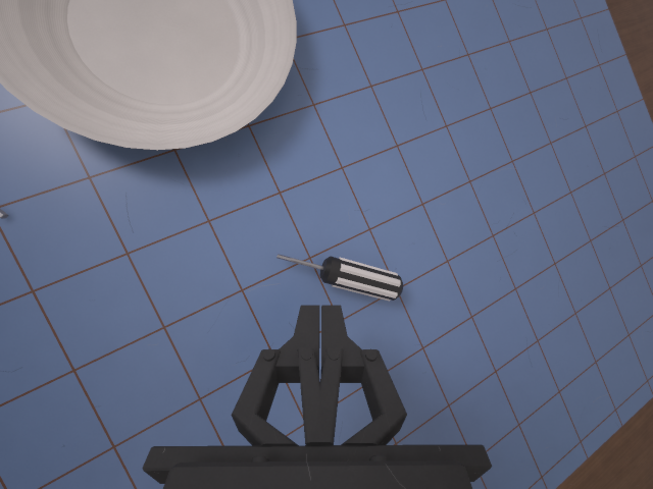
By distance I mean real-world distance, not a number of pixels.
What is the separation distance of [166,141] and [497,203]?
10.83 inches

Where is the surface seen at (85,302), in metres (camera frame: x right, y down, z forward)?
(-0.154, 0.037, 0.168)

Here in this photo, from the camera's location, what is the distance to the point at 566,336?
0.259 m

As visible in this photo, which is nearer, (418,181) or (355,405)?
(355,405)

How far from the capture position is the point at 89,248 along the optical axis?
0.557ft

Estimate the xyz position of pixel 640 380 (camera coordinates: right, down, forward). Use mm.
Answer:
(332, 144, 279)

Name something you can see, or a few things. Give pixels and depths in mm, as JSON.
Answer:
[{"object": "screwdriver", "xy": [356, 277], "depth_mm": 189}, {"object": "plate", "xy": [147, 65], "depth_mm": 180}]

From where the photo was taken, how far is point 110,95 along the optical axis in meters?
0.172

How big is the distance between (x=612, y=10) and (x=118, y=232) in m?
2.379

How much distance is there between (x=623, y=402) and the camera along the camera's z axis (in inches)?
10.68

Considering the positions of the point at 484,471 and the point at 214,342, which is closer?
the point at 484,471

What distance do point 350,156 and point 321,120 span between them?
0.036 m

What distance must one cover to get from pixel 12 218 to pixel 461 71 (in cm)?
36.2

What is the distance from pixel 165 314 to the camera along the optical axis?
178mm

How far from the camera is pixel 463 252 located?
0.236 m

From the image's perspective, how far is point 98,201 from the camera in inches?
6.79

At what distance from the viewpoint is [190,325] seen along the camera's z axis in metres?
0.181
